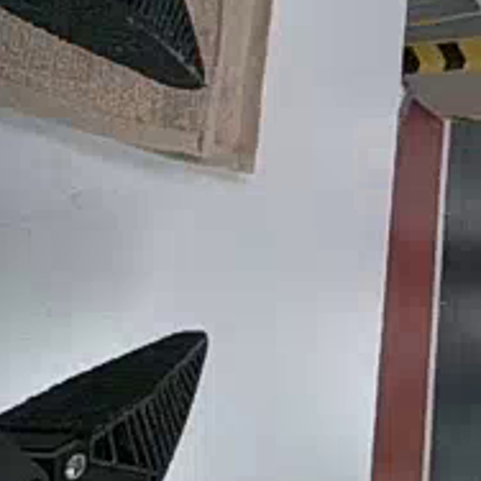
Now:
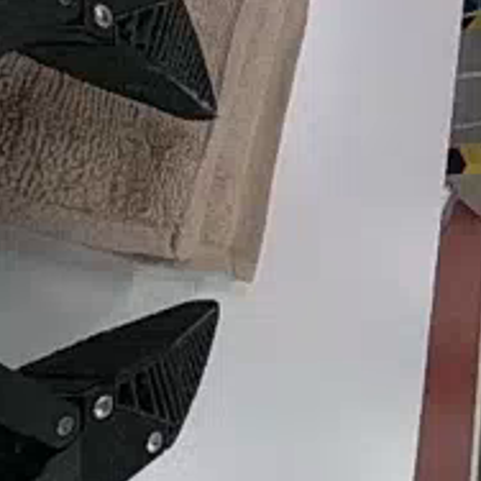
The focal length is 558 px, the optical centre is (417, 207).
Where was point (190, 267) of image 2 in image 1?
[209, 163]
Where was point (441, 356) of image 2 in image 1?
[400, 250]
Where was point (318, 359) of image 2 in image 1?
[305, 234]
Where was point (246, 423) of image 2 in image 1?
[256, 279]
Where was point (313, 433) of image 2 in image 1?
[304, 290]
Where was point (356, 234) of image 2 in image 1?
[329, 133]
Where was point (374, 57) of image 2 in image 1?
out of view
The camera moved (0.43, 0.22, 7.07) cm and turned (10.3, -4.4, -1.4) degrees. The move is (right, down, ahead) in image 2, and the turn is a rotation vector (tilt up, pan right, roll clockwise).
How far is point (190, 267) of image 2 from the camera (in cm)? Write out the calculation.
Same point in image 1: (209, 163)
Lens distortion: small
Without the rotation = (209, 163) rotated by (-10.3, 4.4, 1.4) degrees = (256, 259)
Parallax in x = 256 - 190 = 66 px
Pixels from centre = 256 - 417 = -161 px
Depth = (focal length · move right - pixels from centre · move ahead) / parallax = (558 · 0.43 - (-161) · 7.07) / 66 = (239.94 - (-1138.27)) / 66 = 1378.21 / 66 = 20.9 cm
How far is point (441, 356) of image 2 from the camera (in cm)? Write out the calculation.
Same point in image 1: (400, 250)
Lens distortion: small
Without the rotation = (400, 250) rotated by (-10.3, 4.4, 1.4) degrees = (441, 354)
Parallax in y = 354 - 356 = -2 px, too small to triangulate
Depth ≈ 250.1 cm
